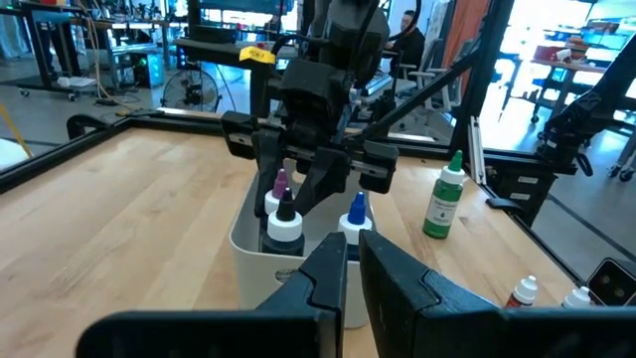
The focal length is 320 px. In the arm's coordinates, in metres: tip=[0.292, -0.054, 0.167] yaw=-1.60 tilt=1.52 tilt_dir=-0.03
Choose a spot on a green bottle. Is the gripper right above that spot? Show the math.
Green bottle: pixel (449, 188)
Going straight down, the gripper lands: below the picture
Gap right in the picture ~ 0.166 m
Gap up in the picture ~ 0.282 m
Picture right, in the arm's axes = (cos(yaw), sin(yaw)) = (cos(-1.60), sin(-1.60)) = (-0.029, -1.000)
Picture up, in the arm's axes = (-sin(yaw), cos(yaw)) = (1.000, -0.029)
Move = gap right * picture right + gap up * picture up = 0.166 * (-0.029, -1.000) + 0.282 * (1.000, -0.029) = (0.277, -0.174) m
New position = tip + move = (0.292, -0.054) + (0.277, -0.174) = (0.569, -0.228) m
Distance to move = sqrt(0.277**2 + (-0.174)**2) = 0.327 m
Lined up (within 0.02 m)? 0.327 >= 0.02, so no
